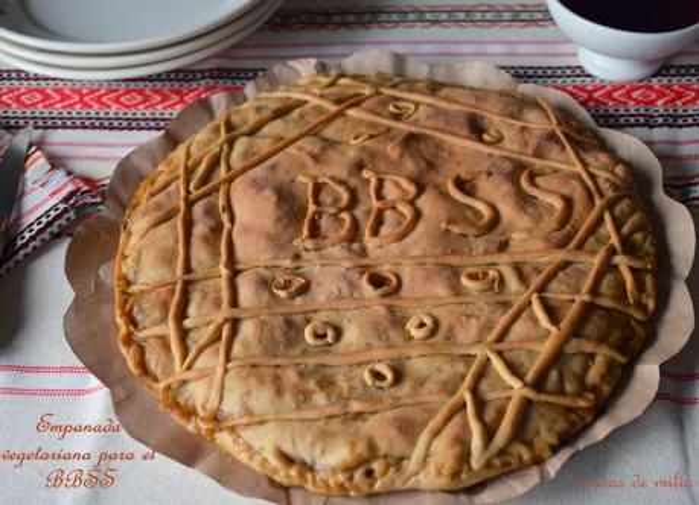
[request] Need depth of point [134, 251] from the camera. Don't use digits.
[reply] Seven hundred eighty millimetres.
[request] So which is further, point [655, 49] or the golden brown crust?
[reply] Point [655, 49].
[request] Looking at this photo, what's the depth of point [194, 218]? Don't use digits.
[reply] Seven hundred seventy-nine millimetres.
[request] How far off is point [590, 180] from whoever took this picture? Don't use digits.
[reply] Seven hundred eighty millimetres.
